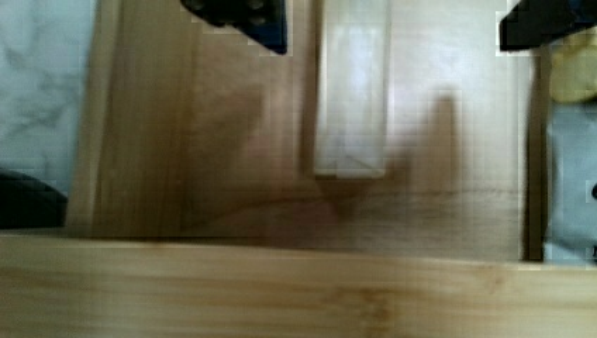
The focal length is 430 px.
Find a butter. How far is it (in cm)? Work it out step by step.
Position in the image: (349, 90)
Edge pixels: (319, 86), (388, 89)
Size in pixels = √((388 − 319)² + (89 − 86)²) = 69 px
True size ≈ 3.0 cm
Distance = focal length × true size / size in pixels = 430 × 3.0 / 69 = 18.7 cm
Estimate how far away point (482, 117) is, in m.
0.217
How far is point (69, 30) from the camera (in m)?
0.261
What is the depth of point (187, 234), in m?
0.211
